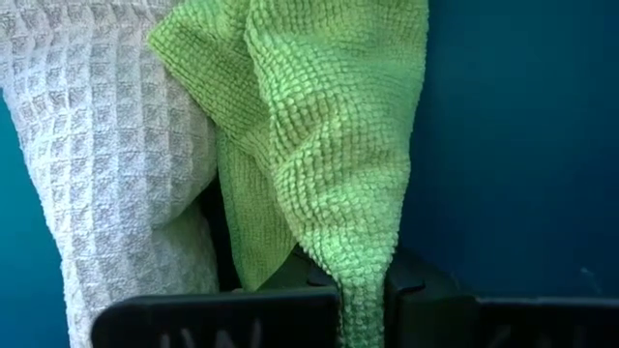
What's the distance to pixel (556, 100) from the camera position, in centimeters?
9.6 centimeters.
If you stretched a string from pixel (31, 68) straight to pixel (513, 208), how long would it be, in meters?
0.158 meters.
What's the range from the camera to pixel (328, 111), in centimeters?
7.8 centimeters.
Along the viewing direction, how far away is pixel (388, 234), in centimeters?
7.6 centimeters.
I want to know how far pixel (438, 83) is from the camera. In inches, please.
4.2 inches.
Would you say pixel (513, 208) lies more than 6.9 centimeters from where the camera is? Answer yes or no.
Yes.
